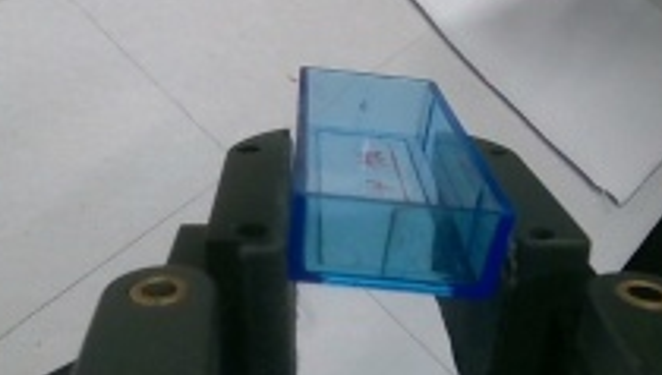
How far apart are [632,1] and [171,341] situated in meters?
0.30

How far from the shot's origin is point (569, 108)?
26.2cm

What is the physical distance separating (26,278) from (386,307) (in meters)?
0.10

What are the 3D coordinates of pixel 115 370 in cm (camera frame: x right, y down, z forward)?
(-2.1, 1.8, 6.4)

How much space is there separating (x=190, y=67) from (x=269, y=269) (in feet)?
0.52

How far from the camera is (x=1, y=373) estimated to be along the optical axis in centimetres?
16.0

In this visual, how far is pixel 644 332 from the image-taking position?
0.238 ft

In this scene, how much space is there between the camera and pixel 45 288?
175 millimetres

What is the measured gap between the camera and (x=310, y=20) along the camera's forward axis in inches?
9.96

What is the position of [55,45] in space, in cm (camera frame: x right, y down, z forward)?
(-8.6, -4.4, 21.7)

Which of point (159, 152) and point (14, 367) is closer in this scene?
point (14, 367)

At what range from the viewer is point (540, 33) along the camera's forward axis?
28.1 cm

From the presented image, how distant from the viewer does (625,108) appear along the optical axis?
271 millimetres

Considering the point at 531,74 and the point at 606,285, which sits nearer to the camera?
the point at 606,285

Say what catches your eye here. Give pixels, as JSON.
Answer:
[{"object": "blue cap", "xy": [389, 184]}]

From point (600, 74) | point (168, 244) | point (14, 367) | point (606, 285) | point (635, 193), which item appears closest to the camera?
point (606, 285)

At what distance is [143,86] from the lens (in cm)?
21.7
